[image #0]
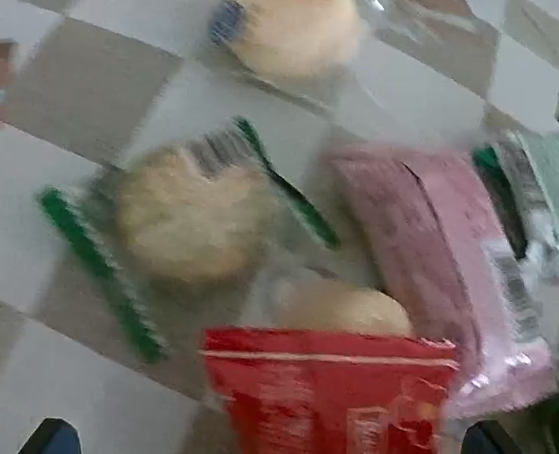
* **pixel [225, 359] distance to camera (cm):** 12
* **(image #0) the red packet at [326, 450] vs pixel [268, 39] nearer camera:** red packet at [326, 450]
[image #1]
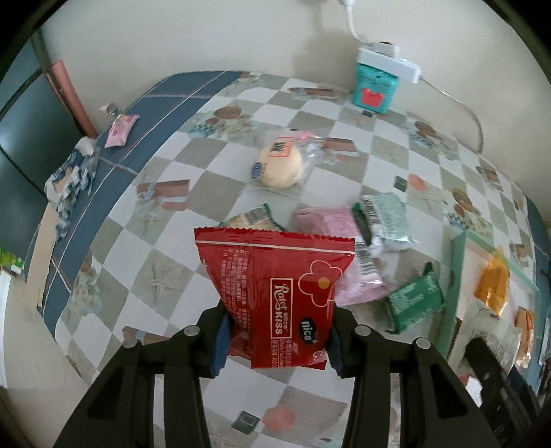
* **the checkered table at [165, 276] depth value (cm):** 21
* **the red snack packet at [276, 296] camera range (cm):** 9
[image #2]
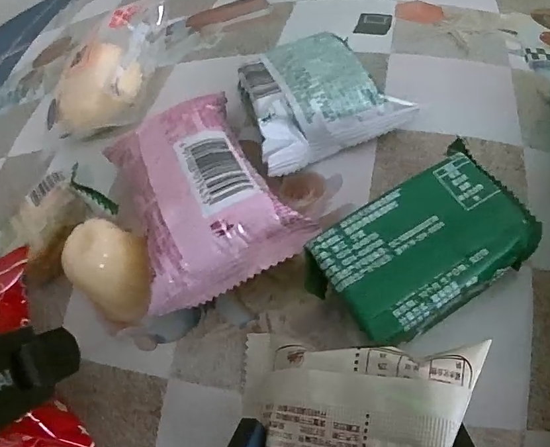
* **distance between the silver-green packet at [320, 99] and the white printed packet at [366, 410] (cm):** 12
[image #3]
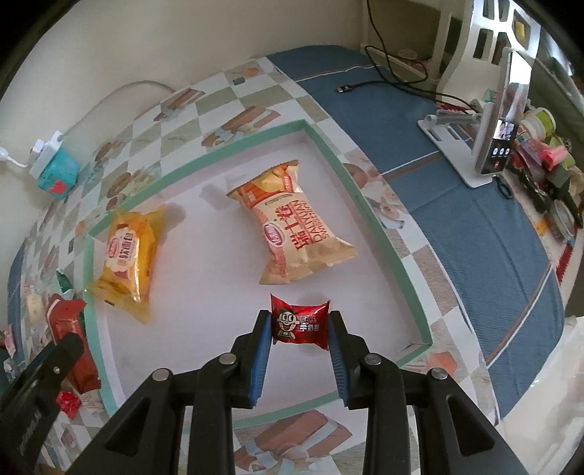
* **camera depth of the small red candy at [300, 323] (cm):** 11
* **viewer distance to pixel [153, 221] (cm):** 19
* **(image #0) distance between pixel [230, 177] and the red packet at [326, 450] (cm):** 9
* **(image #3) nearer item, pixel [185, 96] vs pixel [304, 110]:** pixel [304, 110]
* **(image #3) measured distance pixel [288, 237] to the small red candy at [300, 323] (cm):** 6
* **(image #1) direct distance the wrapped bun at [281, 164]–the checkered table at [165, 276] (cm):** 18
